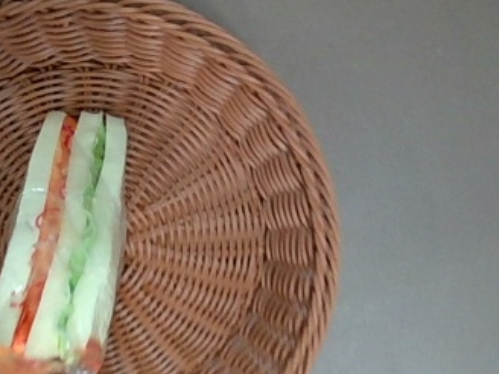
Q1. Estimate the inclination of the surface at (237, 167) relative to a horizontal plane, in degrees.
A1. 20 deg

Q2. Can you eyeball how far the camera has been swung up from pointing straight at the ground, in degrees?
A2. 10 deg

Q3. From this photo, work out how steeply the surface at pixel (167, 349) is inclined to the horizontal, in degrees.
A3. 11 deg

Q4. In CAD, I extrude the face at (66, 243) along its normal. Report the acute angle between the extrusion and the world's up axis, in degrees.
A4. 31 deg

